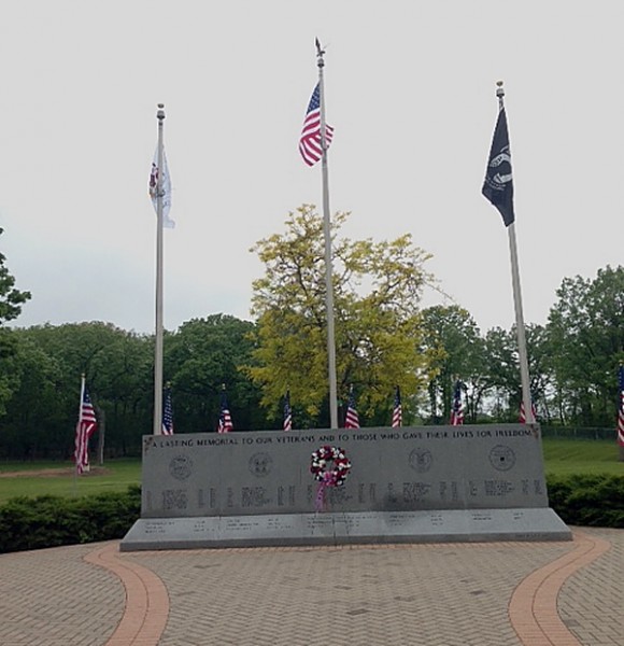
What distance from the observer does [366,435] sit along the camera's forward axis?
48.2 feet

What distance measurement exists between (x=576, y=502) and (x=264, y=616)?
993 centimetres

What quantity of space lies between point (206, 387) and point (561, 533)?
47.8 m

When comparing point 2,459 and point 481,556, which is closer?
point 481,556

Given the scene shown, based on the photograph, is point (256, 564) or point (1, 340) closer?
point (256, 564)

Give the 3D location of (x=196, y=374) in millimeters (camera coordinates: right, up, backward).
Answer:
(-9827, -4342, -57375)

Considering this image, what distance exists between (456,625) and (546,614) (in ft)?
3.78

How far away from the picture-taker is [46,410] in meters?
59.8

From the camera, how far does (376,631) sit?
7418 mm

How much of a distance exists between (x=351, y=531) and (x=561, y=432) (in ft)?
174

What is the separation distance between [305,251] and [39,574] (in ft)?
68.9

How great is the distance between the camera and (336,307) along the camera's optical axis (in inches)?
1217

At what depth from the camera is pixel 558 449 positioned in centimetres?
5162

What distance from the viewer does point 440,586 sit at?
947 centimetres

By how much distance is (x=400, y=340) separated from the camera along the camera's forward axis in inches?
1176

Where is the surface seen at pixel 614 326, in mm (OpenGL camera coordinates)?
(23421, -291, -52219)

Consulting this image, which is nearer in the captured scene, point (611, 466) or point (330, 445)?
point (330, 445)

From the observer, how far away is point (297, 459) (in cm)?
1461

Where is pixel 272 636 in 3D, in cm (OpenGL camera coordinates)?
(-43, -343, -738)

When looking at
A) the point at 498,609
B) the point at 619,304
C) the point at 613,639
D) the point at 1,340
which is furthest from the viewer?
the point at 619,304

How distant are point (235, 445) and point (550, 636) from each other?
28.6ft

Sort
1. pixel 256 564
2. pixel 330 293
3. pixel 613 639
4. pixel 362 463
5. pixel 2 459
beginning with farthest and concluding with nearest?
pixel 2 459 → pixel 330 293 → pixel 362 463 → pixel 256 564 → pixel 613 639

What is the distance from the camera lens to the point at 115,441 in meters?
67.4
